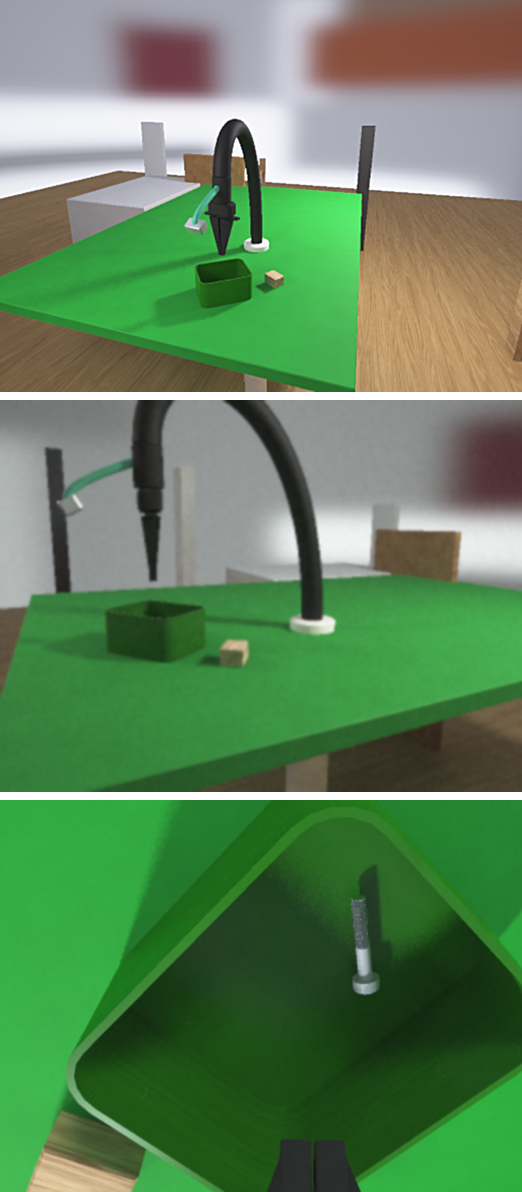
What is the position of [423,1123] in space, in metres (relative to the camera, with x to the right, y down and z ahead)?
(0.060, 0.047, 0.205)

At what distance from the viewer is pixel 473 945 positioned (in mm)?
237

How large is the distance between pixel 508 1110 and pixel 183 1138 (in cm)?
17.0

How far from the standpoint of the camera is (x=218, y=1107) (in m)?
0.254

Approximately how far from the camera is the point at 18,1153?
0.308m

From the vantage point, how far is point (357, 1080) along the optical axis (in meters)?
0.256

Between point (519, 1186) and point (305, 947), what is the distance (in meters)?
0.195

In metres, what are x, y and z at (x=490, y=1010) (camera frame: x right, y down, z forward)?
(0.089, 0.006, 0.216)

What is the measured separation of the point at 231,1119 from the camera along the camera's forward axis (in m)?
0.255

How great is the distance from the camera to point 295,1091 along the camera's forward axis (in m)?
0.279

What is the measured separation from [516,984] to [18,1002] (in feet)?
0.693

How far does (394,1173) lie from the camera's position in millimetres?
310

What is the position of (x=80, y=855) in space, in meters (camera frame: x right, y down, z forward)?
(-0.071, -0.055, 0.227)

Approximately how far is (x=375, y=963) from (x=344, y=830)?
59mm

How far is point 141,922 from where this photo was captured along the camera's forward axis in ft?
0.788

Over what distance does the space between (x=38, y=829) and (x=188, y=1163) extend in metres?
0.140

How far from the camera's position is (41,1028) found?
26.8 centimetres
